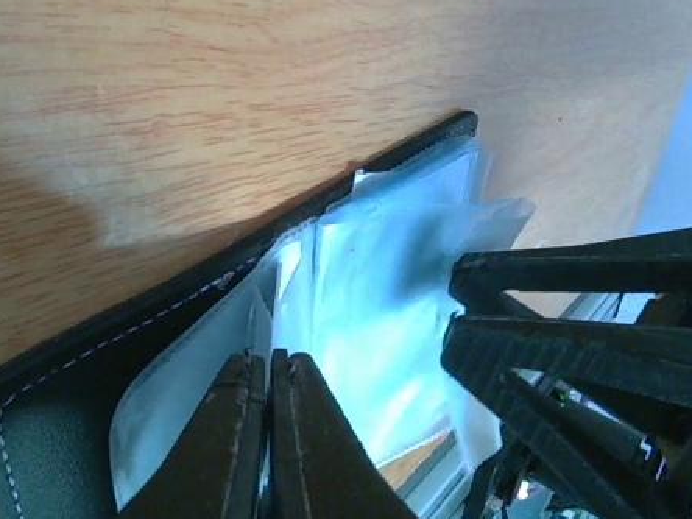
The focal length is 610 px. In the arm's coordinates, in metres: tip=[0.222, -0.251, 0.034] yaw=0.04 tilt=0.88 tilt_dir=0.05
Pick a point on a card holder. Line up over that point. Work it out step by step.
Card holder: pixel (39, 412)
Going straight down, the gripper lands at: (172, 325)
Offset right in the image ≈ -0.026 m
Offset up in the image ≈ -0.001 m
Image right, in the arm's axes = (cos(yaw), sin(yaw)) = (cos(0.04), sin(0.04)) = (0.999, 0.040)
Image up, in the arm's axes = (-sin(yaw), cos(yaw)) = (-0.040, 0.999)
Move = offset right × image right + offset up × image up = -0.026 × (0.999, 0.040) + (-0.001) × (-0.040, 0.999) = (-0.026, -0.002) m
New position = tip + move = (0.222, -0.251) + (-0.026, -0.002) = (0.196, -0.253) m
Length of the move = √((-0.026)² + (-0.002)²) = 0.026 m
Lined up to begin with (within 0.02 m)? 0.026 ≥ 0.02, so no
